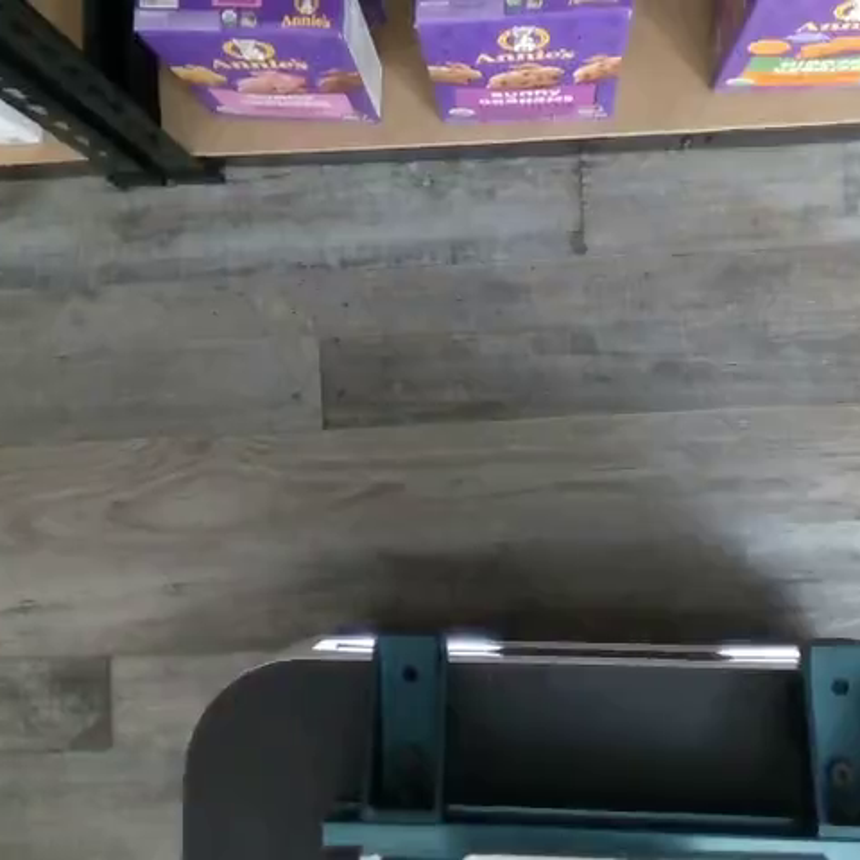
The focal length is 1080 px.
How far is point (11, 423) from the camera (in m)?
0.992
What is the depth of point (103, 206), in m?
0.992
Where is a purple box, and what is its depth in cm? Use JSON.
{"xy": [504, 58], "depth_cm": 75.1}
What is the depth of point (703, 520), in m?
0.933
